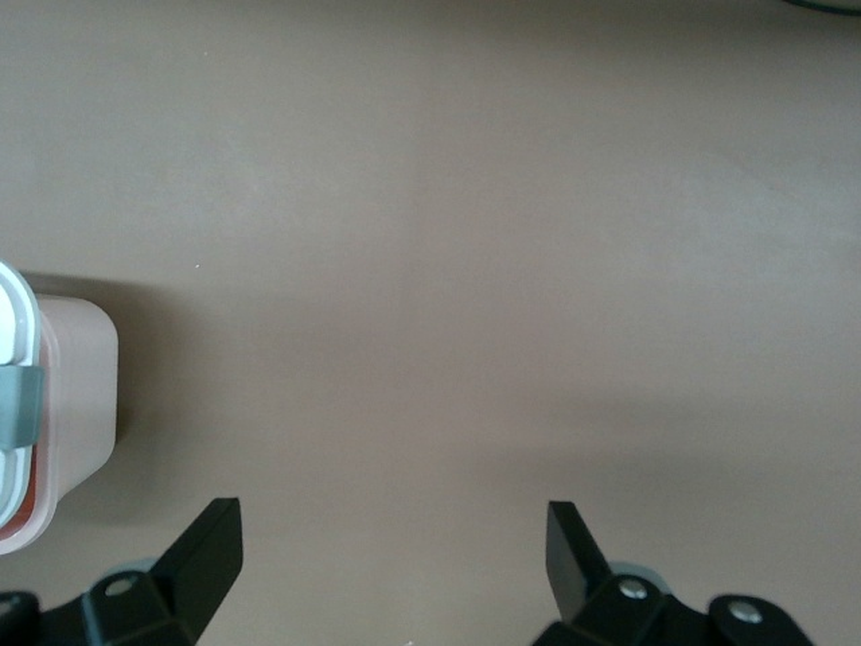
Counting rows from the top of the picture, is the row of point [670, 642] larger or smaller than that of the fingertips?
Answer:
larger
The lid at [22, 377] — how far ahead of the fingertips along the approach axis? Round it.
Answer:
~9 inches
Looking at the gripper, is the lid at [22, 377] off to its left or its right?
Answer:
left
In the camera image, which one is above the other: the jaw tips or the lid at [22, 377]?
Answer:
the lid at [22, 377]
